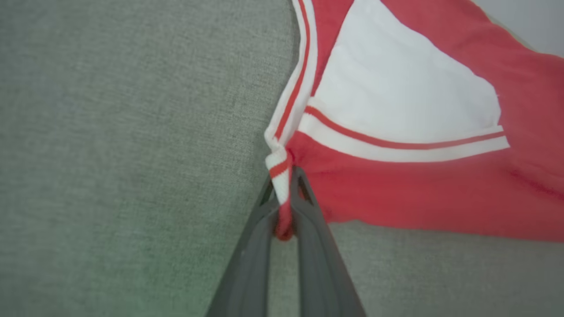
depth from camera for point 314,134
116 millimetres
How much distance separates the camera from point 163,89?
102 millimetres
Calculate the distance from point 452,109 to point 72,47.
234 millimetres
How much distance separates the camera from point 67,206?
82 millimetres
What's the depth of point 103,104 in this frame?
93 millimetres
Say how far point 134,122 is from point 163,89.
21 millimetres
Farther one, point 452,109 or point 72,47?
Point 452,109
